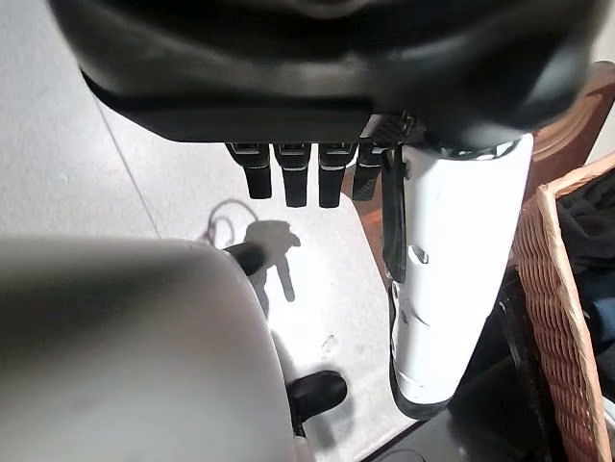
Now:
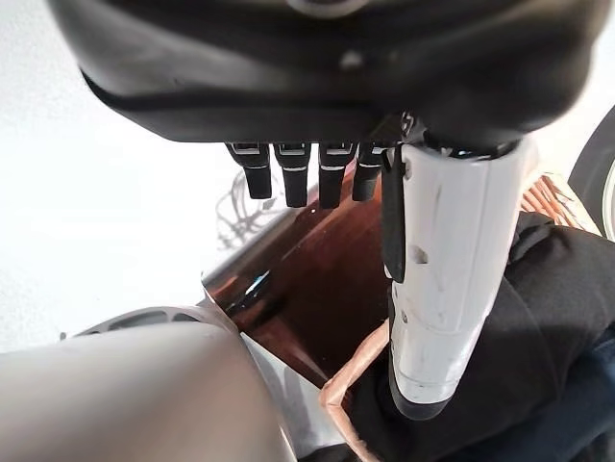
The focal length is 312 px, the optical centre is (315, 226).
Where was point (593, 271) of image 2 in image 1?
out of view
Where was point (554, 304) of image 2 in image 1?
out of view
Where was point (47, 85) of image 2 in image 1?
out of view
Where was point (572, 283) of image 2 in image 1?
out of view
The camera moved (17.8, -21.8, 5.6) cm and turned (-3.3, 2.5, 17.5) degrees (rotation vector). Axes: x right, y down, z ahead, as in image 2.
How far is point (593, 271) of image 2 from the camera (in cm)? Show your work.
Same point in image 1: out of view, so can't triangulate
Estimated depth ≈ 24.5 cm
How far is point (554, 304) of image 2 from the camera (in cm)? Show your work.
Same point in image 1: out of view, so can't triangulate
Estimated depth ≈ 22.7 cm
